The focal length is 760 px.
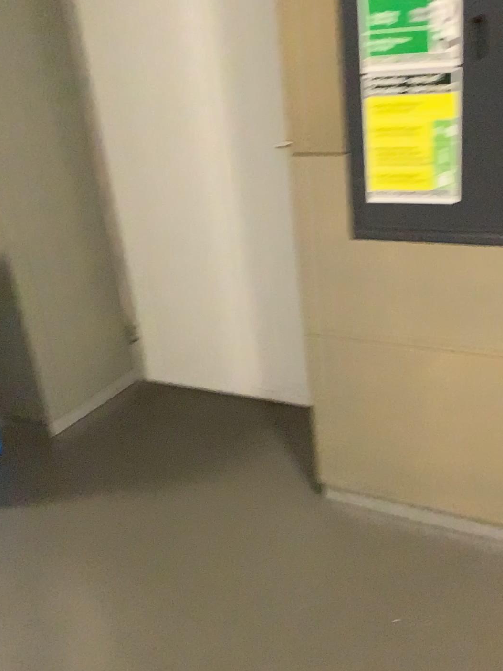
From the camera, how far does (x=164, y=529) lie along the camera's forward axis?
2320 millimetres

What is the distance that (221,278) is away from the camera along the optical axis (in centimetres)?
284

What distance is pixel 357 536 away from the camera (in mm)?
2192

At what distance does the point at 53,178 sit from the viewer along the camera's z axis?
2639 millimetres

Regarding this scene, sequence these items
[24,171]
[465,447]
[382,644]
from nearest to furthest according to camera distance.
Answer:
[382,644] < [465,447] < [24,171]

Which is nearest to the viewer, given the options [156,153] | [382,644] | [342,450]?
[382,644]

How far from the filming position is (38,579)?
2172mm

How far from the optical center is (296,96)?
2049 millimetres

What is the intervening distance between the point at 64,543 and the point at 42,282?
3.01 ft

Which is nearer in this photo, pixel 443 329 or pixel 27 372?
pixel 443 329

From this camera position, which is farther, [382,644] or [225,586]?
[225,586]

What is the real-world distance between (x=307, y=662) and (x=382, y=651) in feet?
0.59

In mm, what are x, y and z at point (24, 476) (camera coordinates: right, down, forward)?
(-793, 489, 2656)

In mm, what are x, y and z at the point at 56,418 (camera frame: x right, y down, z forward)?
(-740, 315, 2886)

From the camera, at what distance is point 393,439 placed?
2.16 m

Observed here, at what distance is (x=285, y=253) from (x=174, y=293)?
1.78ft

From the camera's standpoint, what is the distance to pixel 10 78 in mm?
2415

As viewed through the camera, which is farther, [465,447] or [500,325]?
[465,447]

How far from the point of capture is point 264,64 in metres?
2.39

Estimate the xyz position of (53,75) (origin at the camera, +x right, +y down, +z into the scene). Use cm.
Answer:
(-68, -89, 257)

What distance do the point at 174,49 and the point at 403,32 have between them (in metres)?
1.08

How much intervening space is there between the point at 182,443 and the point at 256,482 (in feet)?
1.27

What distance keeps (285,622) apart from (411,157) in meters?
1.19
